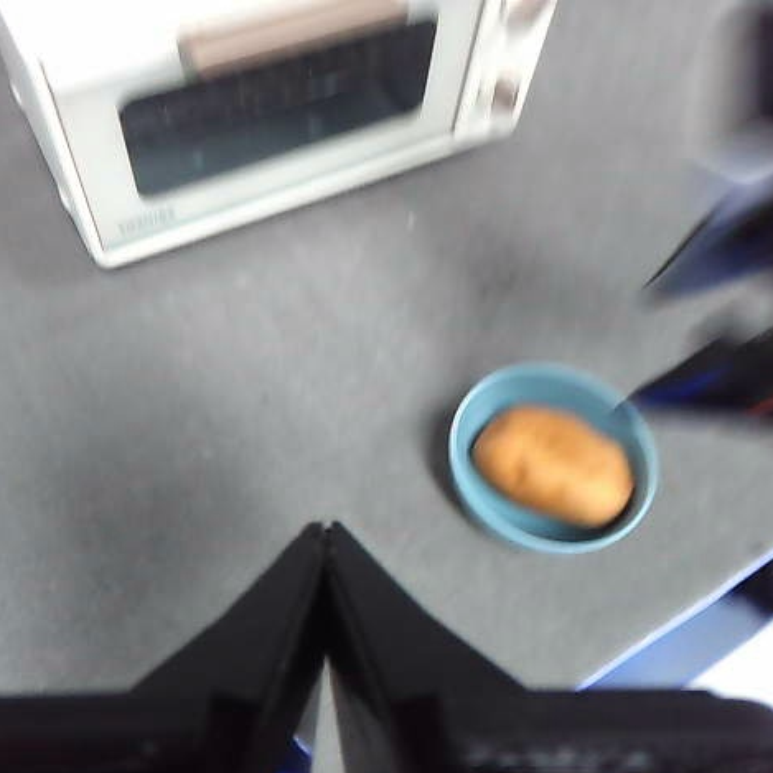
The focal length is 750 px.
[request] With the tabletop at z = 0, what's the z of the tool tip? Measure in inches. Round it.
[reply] The drop is 13 inches.
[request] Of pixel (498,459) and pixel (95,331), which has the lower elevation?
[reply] Pixel (95,331) is lower.
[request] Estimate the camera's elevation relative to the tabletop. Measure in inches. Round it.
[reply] It's 18 inches up.
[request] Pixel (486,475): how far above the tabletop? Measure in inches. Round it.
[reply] It's 1 inch up.
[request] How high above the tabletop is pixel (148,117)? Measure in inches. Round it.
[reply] Its height is 5 inches.
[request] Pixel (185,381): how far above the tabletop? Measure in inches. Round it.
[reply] Its height is 0 inches.
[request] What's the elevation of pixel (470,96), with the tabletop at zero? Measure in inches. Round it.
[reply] It's 3 inches up.
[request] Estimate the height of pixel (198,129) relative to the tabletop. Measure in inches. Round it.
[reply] It's 5 inches up.
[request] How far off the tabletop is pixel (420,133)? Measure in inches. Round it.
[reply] Its height is 2 inches.
